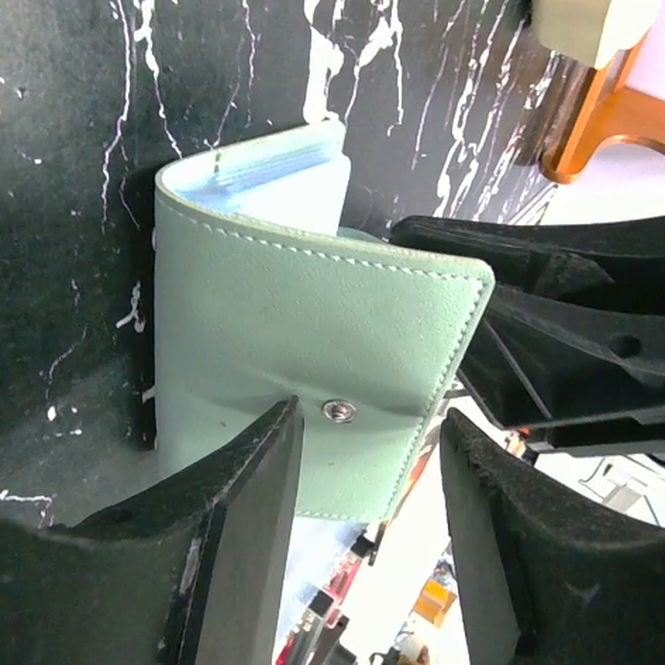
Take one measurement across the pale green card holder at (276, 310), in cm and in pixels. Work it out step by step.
Actual size ≈ 12.5 cm
Edges: (321, 517), (326, 122)
Apparent size = √((326 - 321)² + (517 - 122)²) = 395 px
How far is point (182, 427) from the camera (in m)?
0.16
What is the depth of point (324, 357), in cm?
13.5
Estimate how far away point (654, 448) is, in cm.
19.1
